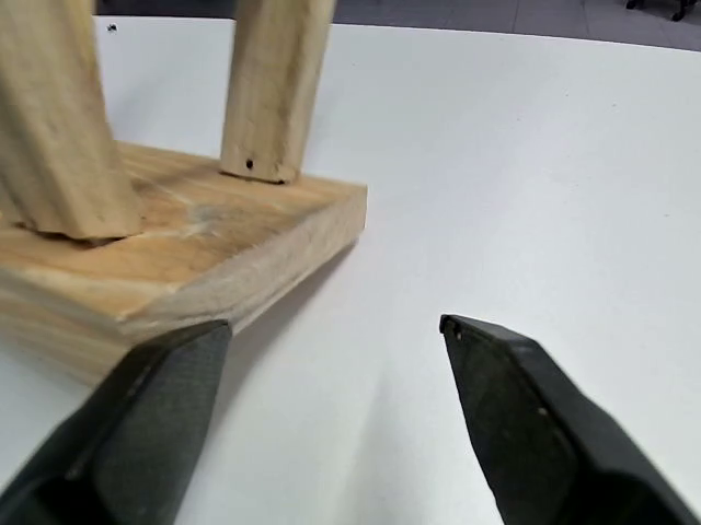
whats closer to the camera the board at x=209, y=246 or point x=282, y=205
the board at x=209, y=246
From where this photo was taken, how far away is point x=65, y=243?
approx. 11.3 cm
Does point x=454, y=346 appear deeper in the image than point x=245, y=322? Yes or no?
no
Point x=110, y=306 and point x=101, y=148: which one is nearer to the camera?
point x=110, y=306
